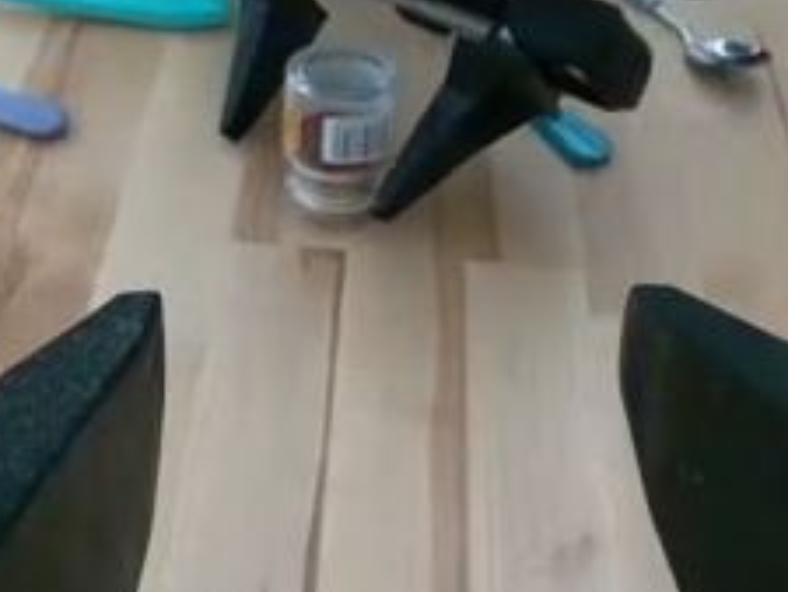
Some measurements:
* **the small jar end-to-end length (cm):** 6.0
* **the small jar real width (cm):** 3.7
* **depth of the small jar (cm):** 40.1
